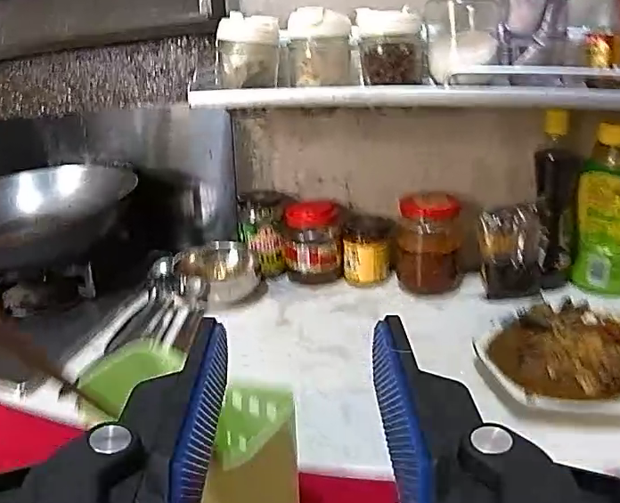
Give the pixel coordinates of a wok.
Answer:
(28, 219)

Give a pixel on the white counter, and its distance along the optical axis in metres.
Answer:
(344, 348), 0.652 metres

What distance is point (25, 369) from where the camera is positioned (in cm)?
58.7

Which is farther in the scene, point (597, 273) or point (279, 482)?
point (597, 273)

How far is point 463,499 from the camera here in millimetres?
70

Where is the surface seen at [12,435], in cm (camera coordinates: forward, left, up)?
(48.1, 30.0, -19.6)

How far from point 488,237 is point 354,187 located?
0.21 meters

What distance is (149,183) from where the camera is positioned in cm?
88.6

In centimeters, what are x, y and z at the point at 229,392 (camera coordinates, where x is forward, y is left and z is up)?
(38.3, 5.7, -10.2)

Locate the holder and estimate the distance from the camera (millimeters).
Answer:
(246, 490), 310 millimeters

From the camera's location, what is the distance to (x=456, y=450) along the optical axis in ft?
0.26

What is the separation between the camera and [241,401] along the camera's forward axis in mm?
381

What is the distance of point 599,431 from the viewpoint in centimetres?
46.1

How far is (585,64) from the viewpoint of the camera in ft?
1.95

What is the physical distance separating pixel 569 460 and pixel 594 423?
65 millimetres

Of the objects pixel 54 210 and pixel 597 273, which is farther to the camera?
pixel 54 210

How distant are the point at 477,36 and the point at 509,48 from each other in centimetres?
4.3

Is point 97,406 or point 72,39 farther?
point 72,39

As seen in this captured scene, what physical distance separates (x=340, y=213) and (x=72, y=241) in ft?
1.29

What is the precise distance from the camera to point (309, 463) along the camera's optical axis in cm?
47.1
